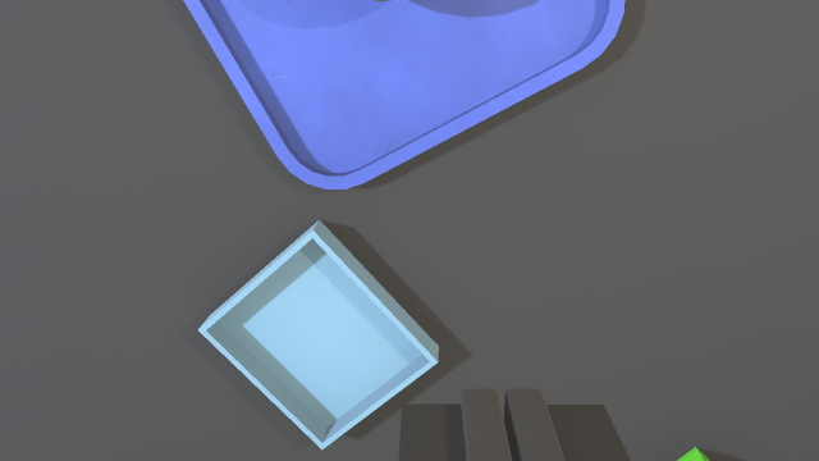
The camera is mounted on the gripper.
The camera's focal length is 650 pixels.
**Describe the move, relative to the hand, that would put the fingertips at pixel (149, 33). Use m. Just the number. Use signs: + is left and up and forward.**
[0.143, 0.054, 0.249]

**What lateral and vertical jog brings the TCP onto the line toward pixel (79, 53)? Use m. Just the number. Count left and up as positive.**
[0.179, 0.045]

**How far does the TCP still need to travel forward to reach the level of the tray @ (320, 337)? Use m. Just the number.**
0.245

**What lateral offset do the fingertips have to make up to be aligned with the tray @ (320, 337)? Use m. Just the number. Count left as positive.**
0.066

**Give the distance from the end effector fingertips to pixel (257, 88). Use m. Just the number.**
0.263

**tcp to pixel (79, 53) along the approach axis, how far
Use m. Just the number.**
0.250

